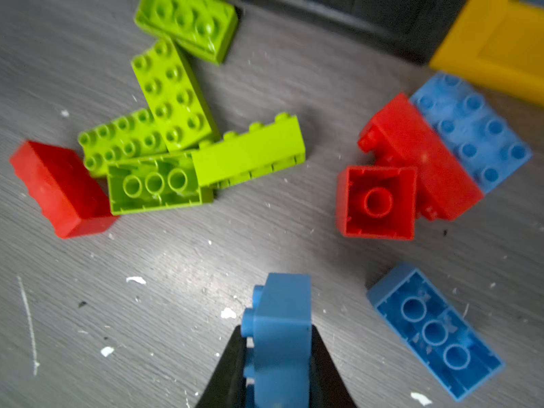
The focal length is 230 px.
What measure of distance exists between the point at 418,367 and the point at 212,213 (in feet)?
0.545

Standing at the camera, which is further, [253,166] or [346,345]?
[346,345]

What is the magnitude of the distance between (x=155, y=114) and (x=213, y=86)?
43mm

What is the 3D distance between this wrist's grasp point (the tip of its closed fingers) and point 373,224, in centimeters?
7.0

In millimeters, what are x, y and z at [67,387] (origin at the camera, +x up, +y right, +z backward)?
(-140, -166, -188)

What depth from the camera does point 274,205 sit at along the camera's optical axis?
0.515 ft

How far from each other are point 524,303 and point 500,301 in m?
0.013

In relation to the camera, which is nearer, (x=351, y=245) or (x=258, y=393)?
(x=258, y=393)

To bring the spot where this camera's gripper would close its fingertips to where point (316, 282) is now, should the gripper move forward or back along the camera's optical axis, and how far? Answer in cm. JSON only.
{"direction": "forward", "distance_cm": 5.9}

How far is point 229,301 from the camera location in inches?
6.44

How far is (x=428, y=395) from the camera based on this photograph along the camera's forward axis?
14.3 centimetres

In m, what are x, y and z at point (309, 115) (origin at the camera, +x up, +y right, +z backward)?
(0.055, 0.025, -0.152)

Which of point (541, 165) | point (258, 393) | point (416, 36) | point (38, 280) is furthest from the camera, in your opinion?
point (38, 280)

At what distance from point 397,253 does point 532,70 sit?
0.104 m

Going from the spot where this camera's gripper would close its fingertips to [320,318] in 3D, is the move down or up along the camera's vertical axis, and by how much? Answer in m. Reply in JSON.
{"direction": "down", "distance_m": 0.022}

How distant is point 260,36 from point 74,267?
0.216 m

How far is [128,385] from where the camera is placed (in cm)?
17.9

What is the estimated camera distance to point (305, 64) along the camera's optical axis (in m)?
0.152

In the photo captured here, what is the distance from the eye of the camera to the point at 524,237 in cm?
13.3

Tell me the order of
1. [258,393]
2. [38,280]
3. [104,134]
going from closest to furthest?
[258,393]
[104,134]
[38,280]

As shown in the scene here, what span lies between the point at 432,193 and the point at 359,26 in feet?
0.286

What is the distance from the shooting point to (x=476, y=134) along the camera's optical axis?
4.73 inches

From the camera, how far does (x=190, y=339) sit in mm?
169

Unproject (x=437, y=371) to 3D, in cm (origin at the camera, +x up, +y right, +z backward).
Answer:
(-8.7, 9.1, -12.3)

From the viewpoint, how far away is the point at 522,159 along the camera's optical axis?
11.2cm

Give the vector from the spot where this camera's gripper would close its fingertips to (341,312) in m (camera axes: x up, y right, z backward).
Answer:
(-0.017, 0.045, -0.057)
